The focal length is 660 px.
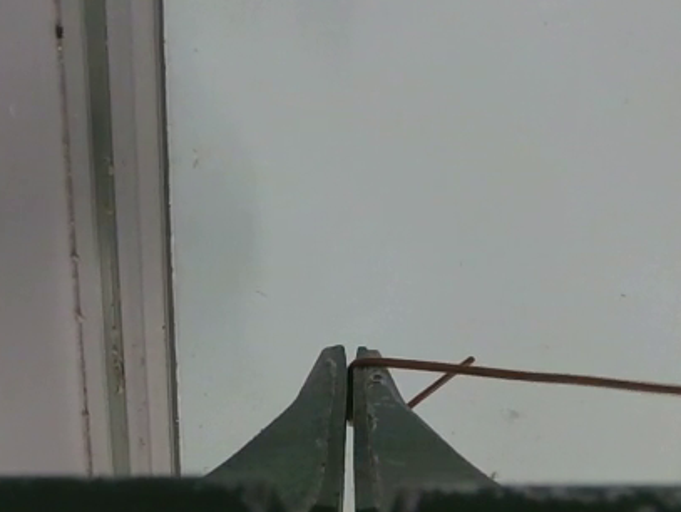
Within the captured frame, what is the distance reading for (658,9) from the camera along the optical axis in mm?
191

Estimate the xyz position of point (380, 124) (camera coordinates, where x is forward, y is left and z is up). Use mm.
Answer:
(205, -13, 41)

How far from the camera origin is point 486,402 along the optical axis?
0.725ft

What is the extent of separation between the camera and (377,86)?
203 millimetres

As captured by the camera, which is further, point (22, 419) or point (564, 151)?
point (22, 419)

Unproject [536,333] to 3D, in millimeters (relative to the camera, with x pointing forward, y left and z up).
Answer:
(214, -65, -26)

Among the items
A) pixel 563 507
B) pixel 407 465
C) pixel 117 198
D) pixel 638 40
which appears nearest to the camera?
pixel 563 507

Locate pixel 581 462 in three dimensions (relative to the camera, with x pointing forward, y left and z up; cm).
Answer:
(22.3, -8.4, -7.2)

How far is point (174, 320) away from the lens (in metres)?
0.225

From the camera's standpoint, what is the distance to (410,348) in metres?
0.219

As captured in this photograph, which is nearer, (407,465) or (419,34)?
(407,465)

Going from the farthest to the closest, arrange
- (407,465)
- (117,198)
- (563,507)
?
(117,198) > (407,465) > (563,507)

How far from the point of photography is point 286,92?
20.5 cm

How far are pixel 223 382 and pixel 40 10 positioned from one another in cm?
13.7

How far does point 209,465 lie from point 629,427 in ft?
0.488

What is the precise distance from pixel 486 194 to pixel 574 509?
7.09 inches

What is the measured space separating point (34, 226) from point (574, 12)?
0.617ft

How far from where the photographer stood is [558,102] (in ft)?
0.653

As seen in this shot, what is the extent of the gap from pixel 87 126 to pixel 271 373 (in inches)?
4.13

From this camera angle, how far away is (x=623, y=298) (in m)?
0.210

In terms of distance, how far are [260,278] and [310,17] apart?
0.274 feet

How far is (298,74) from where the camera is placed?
20.4 cm

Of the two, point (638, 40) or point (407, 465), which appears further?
point (638, 40)
